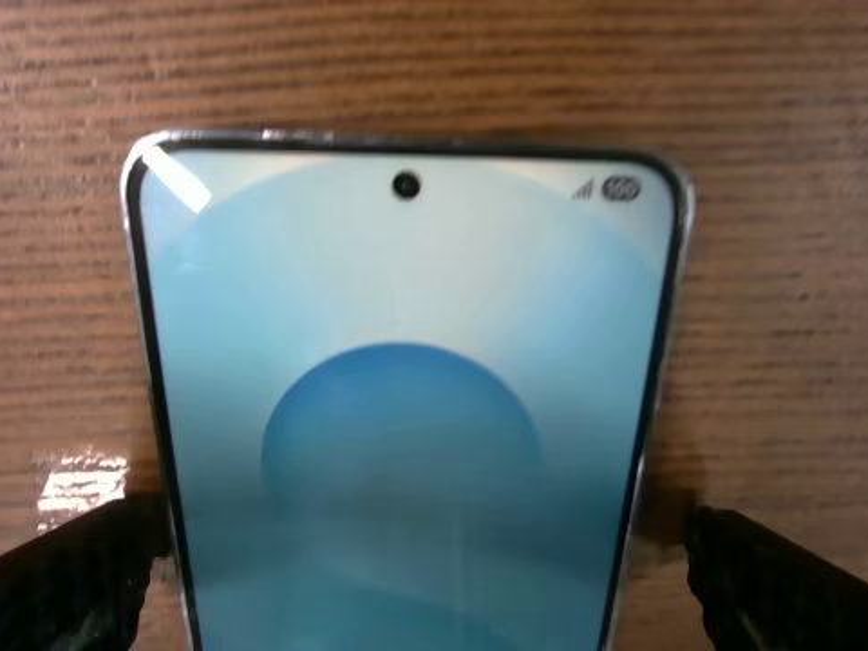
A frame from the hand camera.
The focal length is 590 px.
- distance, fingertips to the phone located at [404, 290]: 4.3 cm
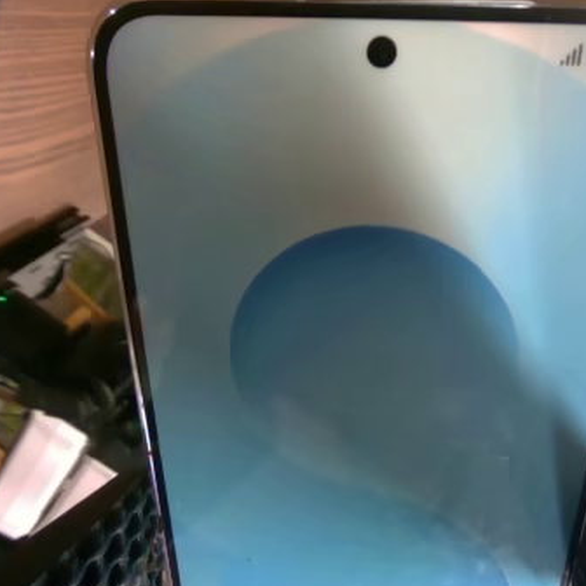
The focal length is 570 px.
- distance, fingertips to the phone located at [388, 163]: 5.6 cm
